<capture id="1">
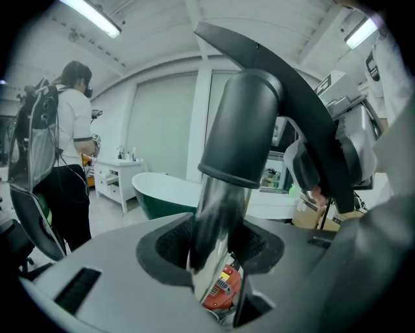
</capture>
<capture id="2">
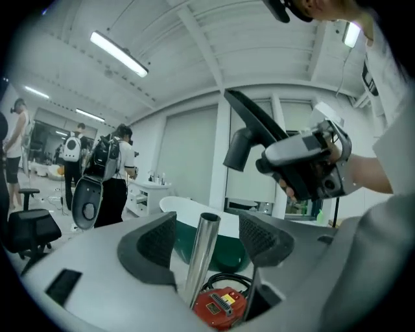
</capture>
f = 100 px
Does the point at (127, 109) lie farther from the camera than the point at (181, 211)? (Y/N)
Y
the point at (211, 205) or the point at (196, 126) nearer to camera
point at (211, 205)
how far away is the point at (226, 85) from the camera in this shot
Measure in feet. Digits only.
5.2
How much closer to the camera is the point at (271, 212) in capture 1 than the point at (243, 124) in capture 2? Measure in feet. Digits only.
1.3
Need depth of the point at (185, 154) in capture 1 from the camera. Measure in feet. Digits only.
5.3
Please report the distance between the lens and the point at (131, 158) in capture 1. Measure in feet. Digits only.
4.9
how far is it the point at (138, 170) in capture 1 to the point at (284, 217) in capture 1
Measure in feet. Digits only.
8.4
